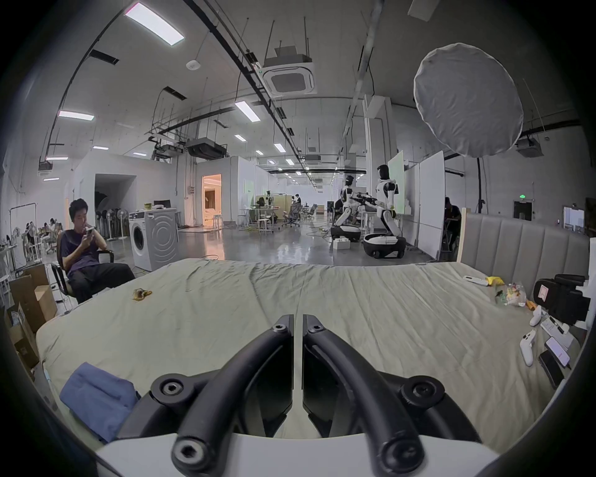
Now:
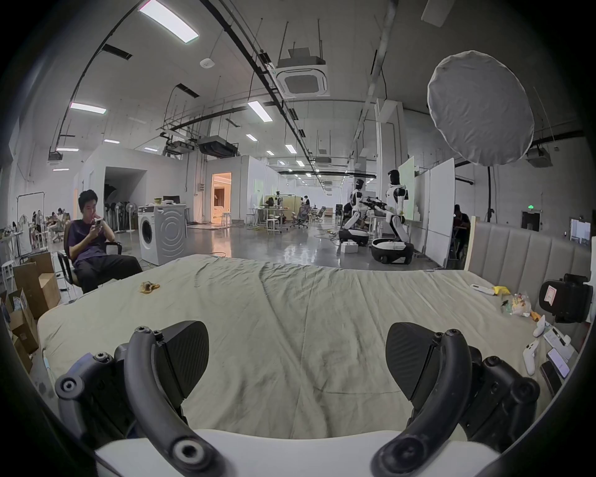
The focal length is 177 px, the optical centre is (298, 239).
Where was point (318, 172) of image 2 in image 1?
[308, 170]
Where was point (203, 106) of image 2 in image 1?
[191, 109]
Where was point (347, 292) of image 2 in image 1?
[338, 289]
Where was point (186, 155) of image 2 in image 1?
[175, 158]
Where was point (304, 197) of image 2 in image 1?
[296, 196]
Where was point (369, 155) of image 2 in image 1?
[359, 151]
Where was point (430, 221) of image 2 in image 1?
[421, 214]
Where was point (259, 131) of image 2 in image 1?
[247, 132]
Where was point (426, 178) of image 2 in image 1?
[416, 171]
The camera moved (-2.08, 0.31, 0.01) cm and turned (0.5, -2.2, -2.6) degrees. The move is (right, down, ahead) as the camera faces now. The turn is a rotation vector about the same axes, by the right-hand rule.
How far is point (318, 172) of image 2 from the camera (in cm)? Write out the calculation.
In image 1: (308, 170)
Lens distortion: small
With the camera's turn undone = (308, 170) rotated by (-0.5, 2.2, 2.6) degrees = (318, 172)
Disparity in x = 318 - 318 = 0 px, too small to triangulate
Estimated depth ~ 724.0 cm
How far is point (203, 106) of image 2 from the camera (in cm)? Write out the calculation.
In image 1: (191, 109)
Lens distortion: too large to triangulate
Estimated depth ~ 449.1 cm
